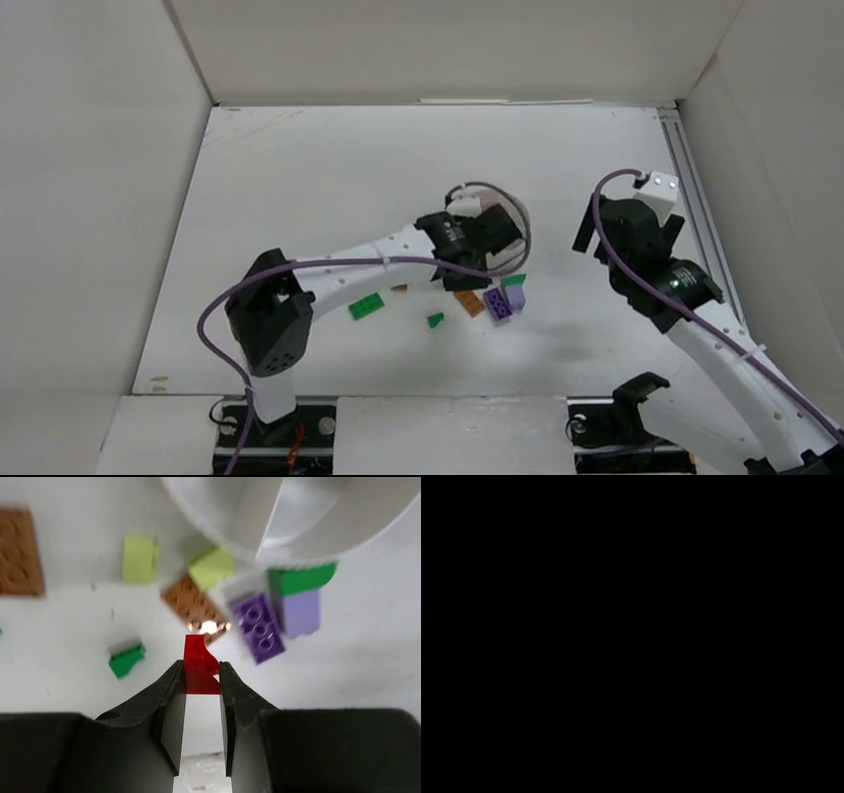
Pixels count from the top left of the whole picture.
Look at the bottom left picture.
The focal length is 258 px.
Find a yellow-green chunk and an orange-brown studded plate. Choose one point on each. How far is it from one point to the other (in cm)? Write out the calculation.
Yellow-green chunk: pixel (140, 558), depth: about 17.9 cm
Orange-brown studded plate: pixel (16, 552), depth: about 18.3 cm
Gap across the image: about 9.1 cm
Depth gap = 18.3 - 17.9 = 0.4 cm
Total distance = sqrt(gap across the image^2 + depth gap^2) = sqrt(9.1^2 + 0.4^2) = 9.1 cm
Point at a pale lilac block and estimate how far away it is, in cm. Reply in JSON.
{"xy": [301, 613], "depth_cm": 21.6}
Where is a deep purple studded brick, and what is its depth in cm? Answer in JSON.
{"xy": [260, 627], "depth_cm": 22.9}
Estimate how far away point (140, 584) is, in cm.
21.6
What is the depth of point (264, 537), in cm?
12.4
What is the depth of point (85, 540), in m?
0.196
